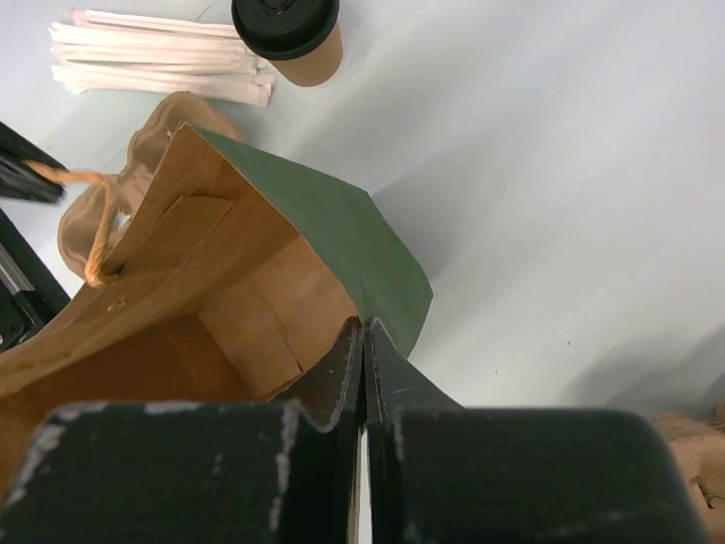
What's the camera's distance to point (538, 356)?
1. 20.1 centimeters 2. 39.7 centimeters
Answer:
2. 39.7 centimeters
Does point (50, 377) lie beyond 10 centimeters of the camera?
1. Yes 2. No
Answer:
1. Yes
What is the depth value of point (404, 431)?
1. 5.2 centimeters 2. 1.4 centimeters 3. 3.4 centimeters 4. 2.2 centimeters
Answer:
3. 3.4 centimeters
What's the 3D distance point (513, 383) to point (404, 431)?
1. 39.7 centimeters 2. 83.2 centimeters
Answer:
1. 39.7 centimeters
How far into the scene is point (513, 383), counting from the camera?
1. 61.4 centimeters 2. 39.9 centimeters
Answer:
2. 39.9 centimeters
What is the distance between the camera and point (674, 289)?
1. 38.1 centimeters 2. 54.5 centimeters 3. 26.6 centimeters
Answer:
1. 38.1 centimeters
